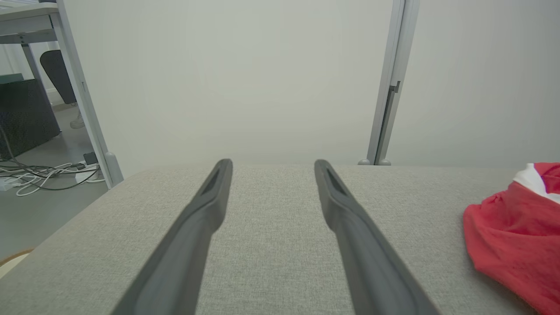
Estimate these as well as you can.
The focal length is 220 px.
Question: Report the point-to-point distance between point (414,160) and the garment seen at (508,236). Report lengths in cm. Roughly is fine. Spell it out.
Answer: fifty-eight centimetres

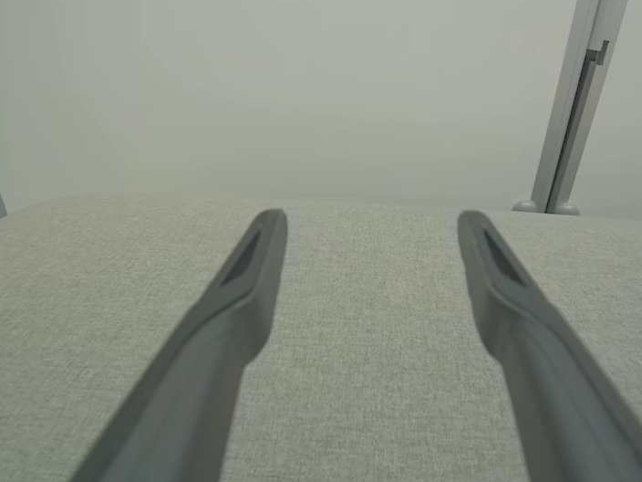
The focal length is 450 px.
Question: Report the point-to-point distance between point (343,228) and point (347,166). Report lengths in cm. Roughly is fine. Spell it out.
Answer: thirty-five centimetres

